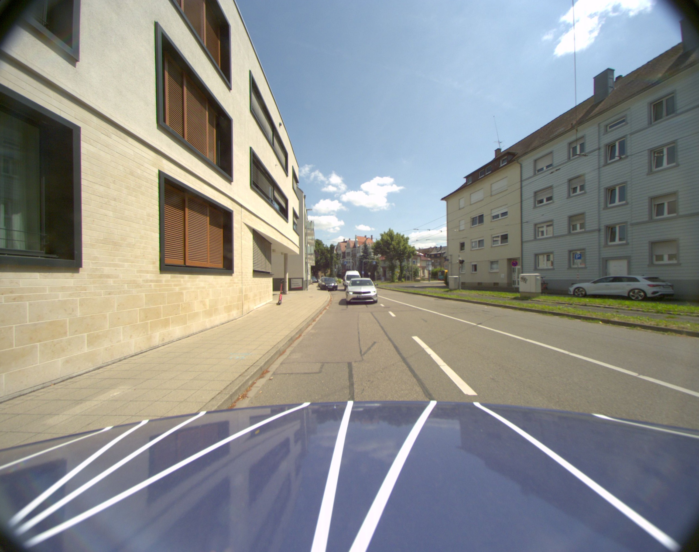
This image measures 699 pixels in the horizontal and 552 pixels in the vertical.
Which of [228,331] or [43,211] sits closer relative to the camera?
[43,211]

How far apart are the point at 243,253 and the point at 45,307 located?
587 cm

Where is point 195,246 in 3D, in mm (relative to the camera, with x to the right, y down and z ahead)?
(-4104, -858, 6466)

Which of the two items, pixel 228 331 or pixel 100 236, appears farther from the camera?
pixel 228 331

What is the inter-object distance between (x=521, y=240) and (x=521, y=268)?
2.93m

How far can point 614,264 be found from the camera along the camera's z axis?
1822 centimetres

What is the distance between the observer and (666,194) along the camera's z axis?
50.6 ft

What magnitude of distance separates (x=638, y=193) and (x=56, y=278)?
90.7ft

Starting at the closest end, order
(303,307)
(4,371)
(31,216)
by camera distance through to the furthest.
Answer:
(4,371), (31,216), (303,307)

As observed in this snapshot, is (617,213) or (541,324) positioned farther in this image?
(617,213)

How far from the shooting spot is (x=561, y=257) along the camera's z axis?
70.4 ft

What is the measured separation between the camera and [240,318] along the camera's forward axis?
8.61m

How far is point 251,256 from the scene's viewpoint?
393 inches

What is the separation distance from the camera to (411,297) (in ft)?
64.1

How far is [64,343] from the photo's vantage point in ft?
11.3

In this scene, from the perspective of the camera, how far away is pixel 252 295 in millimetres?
10033

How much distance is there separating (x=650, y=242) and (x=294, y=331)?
2347cm

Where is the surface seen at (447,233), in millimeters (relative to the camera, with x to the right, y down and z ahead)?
(14649, -6846, 37226)

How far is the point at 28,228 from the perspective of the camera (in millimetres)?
3491

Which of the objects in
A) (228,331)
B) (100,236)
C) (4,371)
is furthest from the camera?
(228,331)

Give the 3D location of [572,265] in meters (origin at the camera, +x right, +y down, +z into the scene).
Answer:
(18.81, -1.13, 20.82)

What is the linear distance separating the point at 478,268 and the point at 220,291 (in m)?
31.3

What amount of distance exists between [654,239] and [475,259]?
16.1 meters
